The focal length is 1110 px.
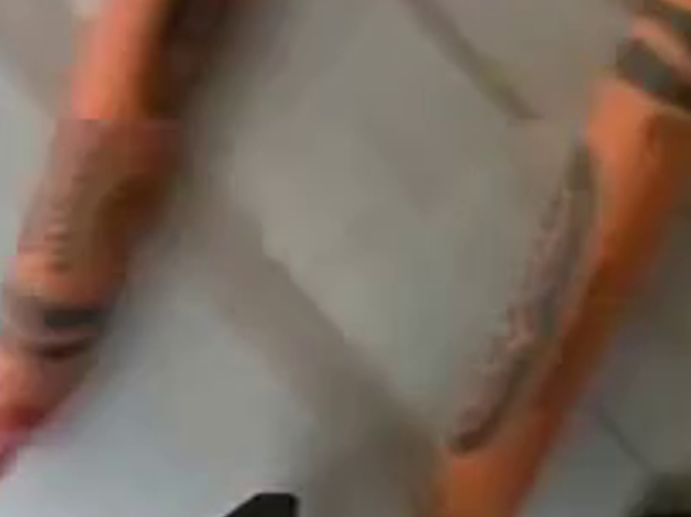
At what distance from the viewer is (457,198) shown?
0.271 feet

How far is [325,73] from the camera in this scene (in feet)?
0.268

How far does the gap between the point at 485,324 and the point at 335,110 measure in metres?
0.020

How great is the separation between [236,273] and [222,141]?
0.035 ft

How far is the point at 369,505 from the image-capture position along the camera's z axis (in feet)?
0.306

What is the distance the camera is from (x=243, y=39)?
0.083 metres

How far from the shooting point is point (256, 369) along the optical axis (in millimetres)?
91

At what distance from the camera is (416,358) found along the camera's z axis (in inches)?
3.45

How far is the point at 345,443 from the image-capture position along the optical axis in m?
0.092

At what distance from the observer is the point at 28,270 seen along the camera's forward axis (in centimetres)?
9.0

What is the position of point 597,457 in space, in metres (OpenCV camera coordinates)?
(0.020, 0.016, 0.087)

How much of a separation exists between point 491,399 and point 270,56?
3.0 cm

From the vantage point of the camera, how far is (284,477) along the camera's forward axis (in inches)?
3.72

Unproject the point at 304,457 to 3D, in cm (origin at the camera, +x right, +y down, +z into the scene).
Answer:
(-0.3, 1.7, 9.3)

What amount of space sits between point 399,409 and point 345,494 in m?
0.010

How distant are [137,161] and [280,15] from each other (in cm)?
1.6

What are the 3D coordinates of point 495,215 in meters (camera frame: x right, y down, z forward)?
(0.011, -0.003, 0.082)
